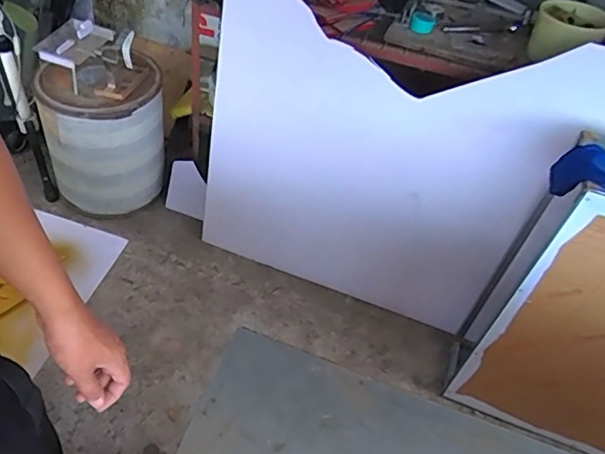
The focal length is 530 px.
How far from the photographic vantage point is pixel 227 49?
1.43m

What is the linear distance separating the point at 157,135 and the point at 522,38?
3.702 feet

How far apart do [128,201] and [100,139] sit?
29.1cm

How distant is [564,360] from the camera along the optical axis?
1.35m

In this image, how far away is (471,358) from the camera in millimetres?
1424

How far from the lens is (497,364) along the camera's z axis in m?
1.42

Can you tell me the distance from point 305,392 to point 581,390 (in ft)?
3.29

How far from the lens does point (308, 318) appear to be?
5.368 ft

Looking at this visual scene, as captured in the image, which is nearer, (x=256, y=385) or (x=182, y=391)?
(x=256, y=385)

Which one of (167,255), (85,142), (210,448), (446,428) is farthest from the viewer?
(167,255)

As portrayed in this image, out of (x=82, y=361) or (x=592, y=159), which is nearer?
(x=82, y=361)

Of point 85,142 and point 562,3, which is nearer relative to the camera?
point 562,3

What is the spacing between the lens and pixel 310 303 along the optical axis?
166.6 centimetres

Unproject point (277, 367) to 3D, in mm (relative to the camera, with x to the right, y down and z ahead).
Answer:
(-35, 184, 695)

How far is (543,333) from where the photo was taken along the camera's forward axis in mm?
1317

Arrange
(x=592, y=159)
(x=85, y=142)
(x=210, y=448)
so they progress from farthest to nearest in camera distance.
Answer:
(x=85, y=142) → (x=592, y=159) → (x=210, y=448)

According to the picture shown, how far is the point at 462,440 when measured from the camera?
66.8 centimetres

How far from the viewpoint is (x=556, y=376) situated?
4.569 ft

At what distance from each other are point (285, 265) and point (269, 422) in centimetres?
140.2

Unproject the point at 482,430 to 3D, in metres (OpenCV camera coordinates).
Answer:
(0.215, 0.249, 0.684)

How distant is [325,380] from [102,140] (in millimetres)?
1206

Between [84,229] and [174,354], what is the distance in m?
0.63

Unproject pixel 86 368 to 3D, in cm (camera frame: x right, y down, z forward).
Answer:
(-23.2, 15.2, 54.4)
